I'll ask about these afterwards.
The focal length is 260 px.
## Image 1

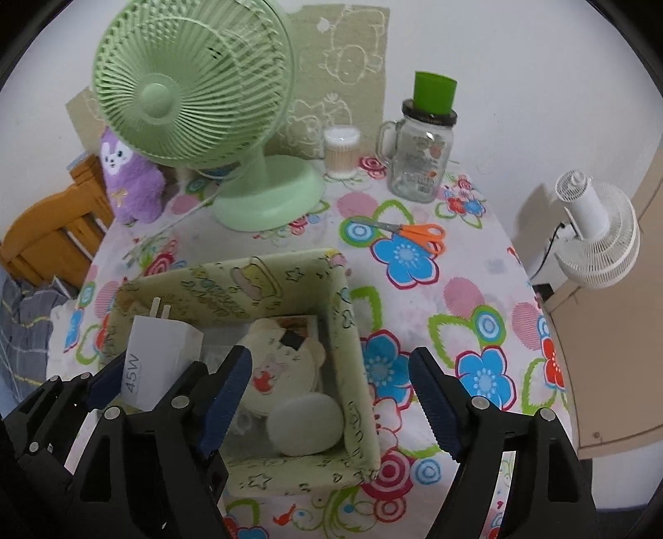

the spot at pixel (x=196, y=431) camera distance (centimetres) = 6.2
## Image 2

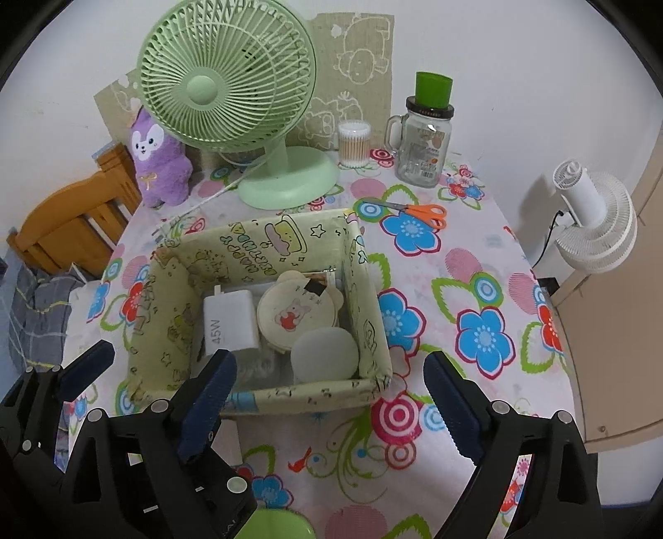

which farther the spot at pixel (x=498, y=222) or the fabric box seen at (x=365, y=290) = spot at pixel (x=498, y=222)
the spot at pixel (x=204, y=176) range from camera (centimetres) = 45.1
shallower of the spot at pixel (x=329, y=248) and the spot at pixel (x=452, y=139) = spot at pixel (x=329, y=248)
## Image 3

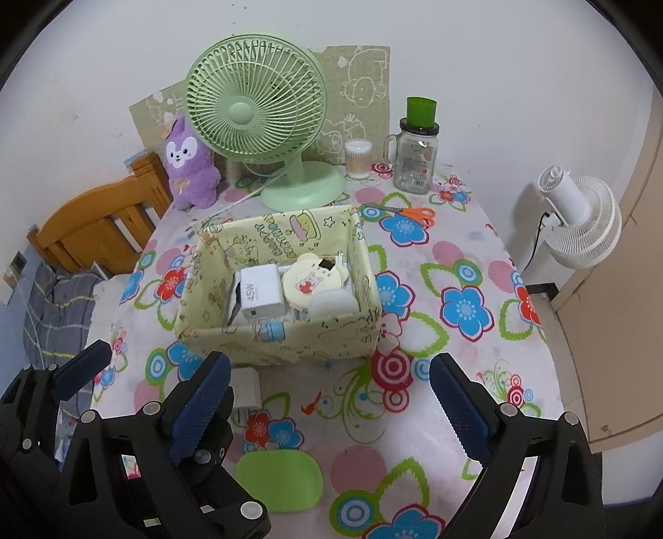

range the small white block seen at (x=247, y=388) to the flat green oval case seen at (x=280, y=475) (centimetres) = 10.2
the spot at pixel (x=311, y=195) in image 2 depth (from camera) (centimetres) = 37.0
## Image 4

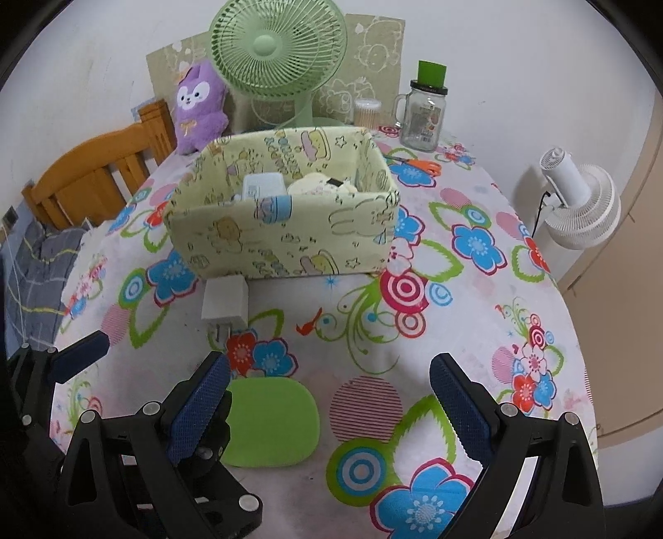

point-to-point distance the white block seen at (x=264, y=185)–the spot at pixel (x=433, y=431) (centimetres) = 27.4
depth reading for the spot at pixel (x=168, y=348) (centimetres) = 20.8
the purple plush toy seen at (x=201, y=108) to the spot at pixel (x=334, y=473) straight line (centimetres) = 61.1
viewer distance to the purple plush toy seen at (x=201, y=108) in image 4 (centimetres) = 38.3
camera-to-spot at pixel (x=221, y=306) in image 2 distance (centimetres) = 20.8
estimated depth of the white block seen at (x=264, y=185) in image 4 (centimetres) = 24.2
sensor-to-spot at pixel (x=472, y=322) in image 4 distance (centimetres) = 22.2
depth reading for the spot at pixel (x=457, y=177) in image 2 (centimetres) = 39.9
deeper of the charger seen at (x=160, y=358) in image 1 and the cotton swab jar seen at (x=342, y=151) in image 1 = cotton swab jar
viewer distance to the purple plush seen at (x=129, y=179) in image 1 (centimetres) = 28.8
